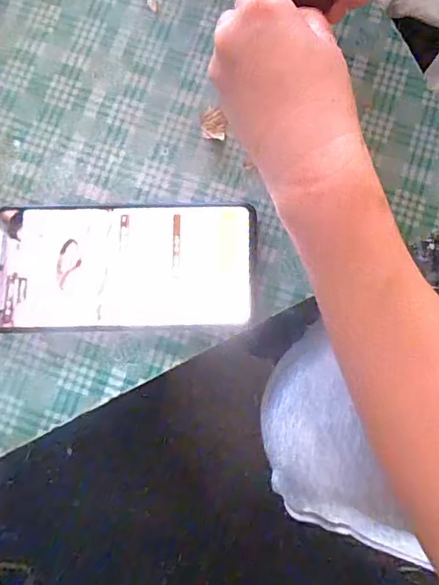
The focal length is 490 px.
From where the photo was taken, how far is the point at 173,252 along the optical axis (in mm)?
321

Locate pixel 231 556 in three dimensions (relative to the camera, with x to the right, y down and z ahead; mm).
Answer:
(29, 358, 826)

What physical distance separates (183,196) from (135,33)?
4.93 inches

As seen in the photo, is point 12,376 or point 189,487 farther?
point 189,487

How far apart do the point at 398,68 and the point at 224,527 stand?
73.7 cm

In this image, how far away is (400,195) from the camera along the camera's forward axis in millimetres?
304

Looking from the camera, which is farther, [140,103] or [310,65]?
[140,103]

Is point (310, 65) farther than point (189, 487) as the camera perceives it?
No

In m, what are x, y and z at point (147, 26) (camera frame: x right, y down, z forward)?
(-0.052, -0.190, 0.321)

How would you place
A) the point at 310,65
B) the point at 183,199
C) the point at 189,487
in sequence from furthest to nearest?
the point at 189,487 → the point at 183,199 → the point at 310,65

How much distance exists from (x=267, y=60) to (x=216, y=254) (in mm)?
146

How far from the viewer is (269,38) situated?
7.66 inches

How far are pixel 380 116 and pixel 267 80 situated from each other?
0.138m

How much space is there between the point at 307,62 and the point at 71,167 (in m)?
0.190

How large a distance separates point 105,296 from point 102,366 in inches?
1.74

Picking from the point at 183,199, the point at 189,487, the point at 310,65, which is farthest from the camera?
the point at 189,487

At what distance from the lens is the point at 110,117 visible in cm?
32.7

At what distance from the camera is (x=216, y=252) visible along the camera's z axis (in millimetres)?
321

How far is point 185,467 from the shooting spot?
0.872 meters

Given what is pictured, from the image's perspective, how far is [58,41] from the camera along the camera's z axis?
1.073 ft

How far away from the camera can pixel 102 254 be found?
0.323m

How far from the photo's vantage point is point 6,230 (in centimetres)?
32.6

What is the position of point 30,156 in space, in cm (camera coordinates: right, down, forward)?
(-12.5, -9.5, 33.5)
